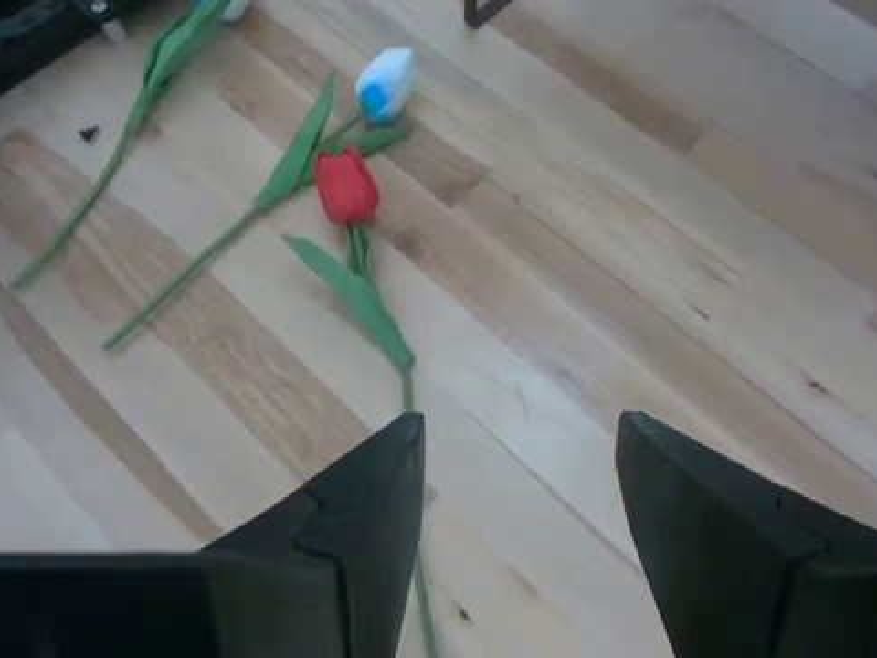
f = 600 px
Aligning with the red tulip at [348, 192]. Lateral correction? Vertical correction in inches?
3.2 inches to the left / 0.4 inches up.
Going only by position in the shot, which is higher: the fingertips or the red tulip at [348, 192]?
The red tulip at [348, 192].
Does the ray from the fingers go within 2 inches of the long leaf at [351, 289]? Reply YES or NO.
NO.
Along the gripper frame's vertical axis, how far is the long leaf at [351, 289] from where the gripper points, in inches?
1.6 inches down.
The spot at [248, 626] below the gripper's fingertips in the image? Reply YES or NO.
YES.
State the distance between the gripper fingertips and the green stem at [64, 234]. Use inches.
Approximately 15.0 inches.
